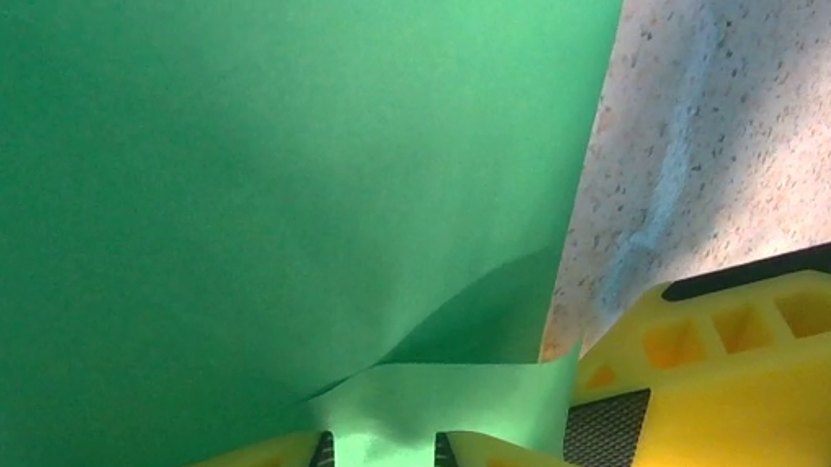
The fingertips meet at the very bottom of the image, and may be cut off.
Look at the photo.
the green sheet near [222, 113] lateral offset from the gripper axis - Left by 16 millimeters.
